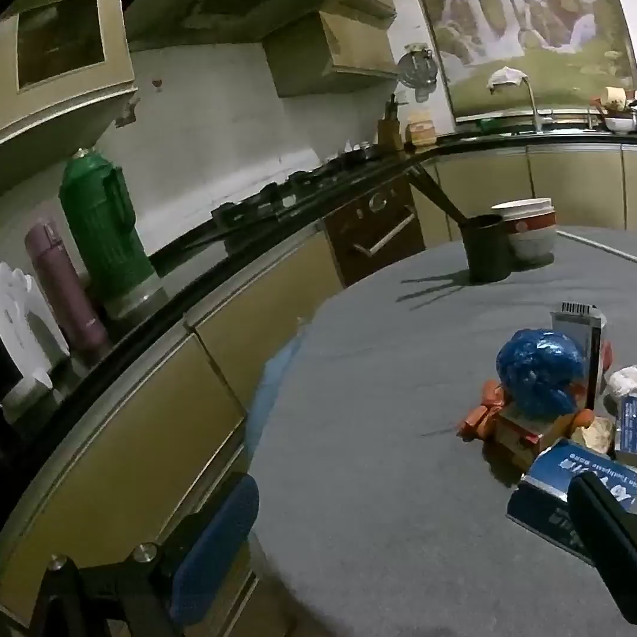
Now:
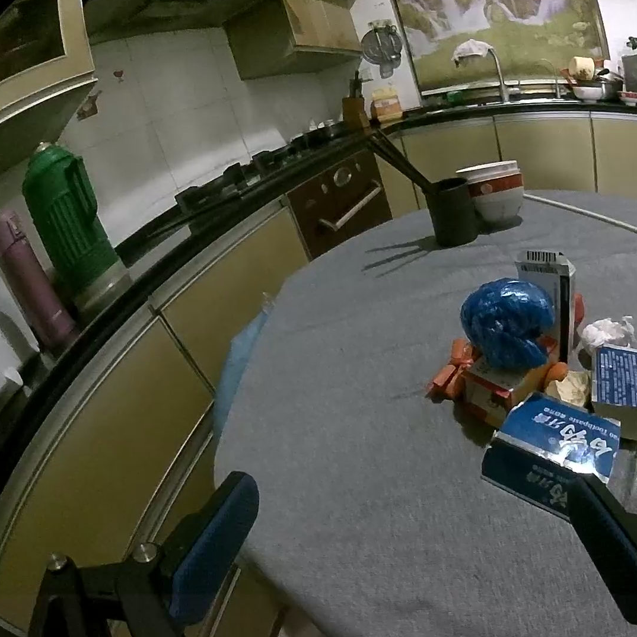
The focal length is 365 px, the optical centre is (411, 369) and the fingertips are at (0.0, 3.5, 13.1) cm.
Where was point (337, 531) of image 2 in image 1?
[363, 559]
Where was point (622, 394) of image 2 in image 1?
out of view
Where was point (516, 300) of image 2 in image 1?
[550, 352]
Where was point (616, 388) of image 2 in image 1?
out of view
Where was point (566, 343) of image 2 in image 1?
[593, 391]
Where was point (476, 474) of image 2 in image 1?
[501, 513]
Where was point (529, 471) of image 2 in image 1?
[552, 514]
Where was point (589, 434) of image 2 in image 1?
[610, 481]
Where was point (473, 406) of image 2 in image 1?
[502, 446]
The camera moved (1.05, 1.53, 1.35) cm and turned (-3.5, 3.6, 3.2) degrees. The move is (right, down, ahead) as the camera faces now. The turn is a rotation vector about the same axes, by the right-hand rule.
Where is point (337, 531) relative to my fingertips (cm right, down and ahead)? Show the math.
In image 1: (363, 559)
Lens distortion: too large to triangulate
Estimated depth ≈ 26.6 cm
Right of the camera ≈ -5.9 cm
Down from the camera ≈ 12.9 cm
From the fingertips = (right, down, depth) - fingertips = (-5.9, 12.9, 26.6) - (0.0, 3.5, 13.1) = (-5.9, 9.4, 13.5) cm
Is that point where the fingertips would close? no
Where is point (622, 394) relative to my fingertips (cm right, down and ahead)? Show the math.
In image 1: out of view, so can't triangulate
Estimated depth ≈ 24.5 cm
Right of the camera ≈ 16.2 cm
Down from the camera ≈ 1.9 cm
From the fingertips = (right, down, depth) - fingertips = (16.2, 1.9, 24.5) - (0.0, 3.5, 13.1) = (16.2, -1.6, 11.4) cm
Is that point where the fingertips would close? no
